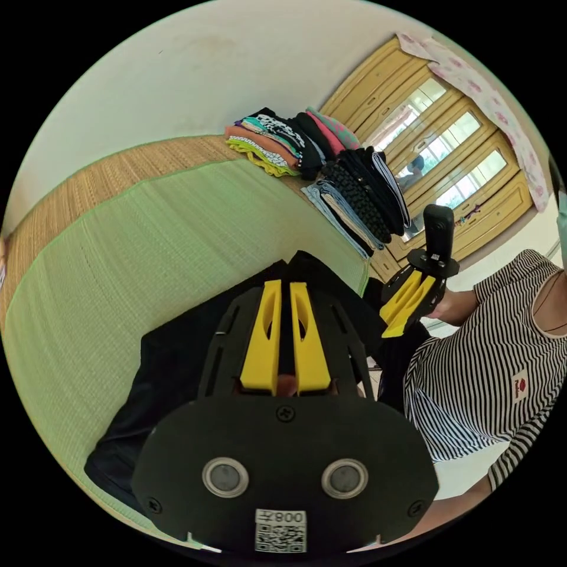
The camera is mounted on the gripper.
closer one? point (332,205) / point (219,214)
A. point (219,214)
B. point (332,205)
A. point (219,214)
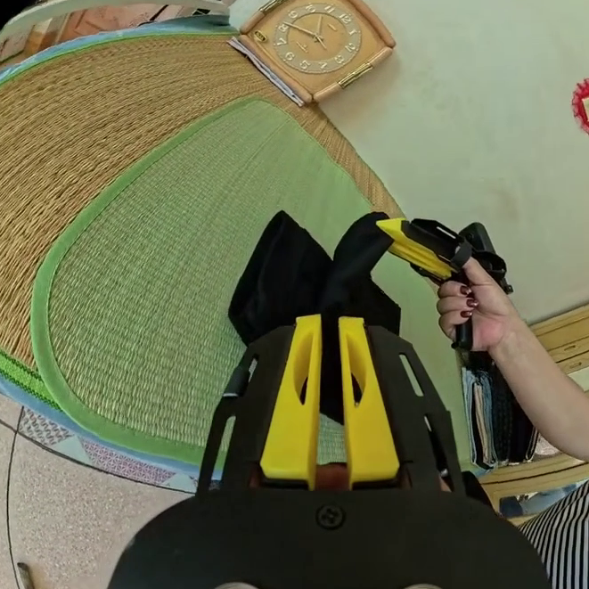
closer one? point (529,236) / point (204,271)
A. point (204,271)
B. point (529,236)
A. point (204,271)
